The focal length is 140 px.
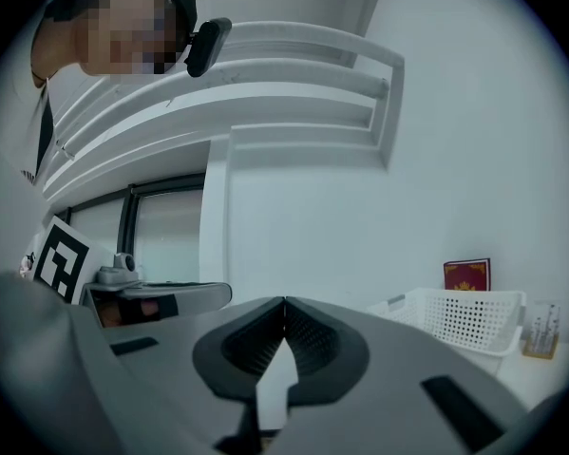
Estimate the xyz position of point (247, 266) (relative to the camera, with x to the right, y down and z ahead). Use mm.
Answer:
(-159, 168, 596)

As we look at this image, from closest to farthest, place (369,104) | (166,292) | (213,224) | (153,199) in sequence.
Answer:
(166,292)
(213,224)
(369,104)
(153,199)

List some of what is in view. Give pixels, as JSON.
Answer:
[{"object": "red booklet", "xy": [466, 274]}]

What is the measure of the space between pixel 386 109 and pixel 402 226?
732mm

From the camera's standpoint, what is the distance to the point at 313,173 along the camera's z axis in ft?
2.353

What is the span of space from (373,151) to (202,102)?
1.116 metres

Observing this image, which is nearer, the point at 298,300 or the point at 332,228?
the point at 298,300

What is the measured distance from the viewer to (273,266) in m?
0.604

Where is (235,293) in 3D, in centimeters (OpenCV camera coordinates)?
(-21.1, 28.6, 56.7)

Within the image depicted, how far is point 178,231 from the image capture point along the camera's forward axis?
2.741ft

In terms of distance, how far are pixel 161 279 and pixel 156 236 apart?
1.014 feet

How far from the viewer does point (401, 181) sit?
25.91 inches

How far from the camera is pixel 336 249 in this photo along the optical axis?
63.9 centimetres

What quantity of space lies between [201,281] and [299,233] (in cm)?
46.9

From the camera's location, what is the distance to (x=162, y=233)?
82.6cm

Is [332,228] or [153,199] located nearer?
[332,228]

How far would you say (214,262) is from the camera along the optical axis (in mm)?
547

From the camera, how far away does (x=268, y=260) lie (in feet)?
1.995
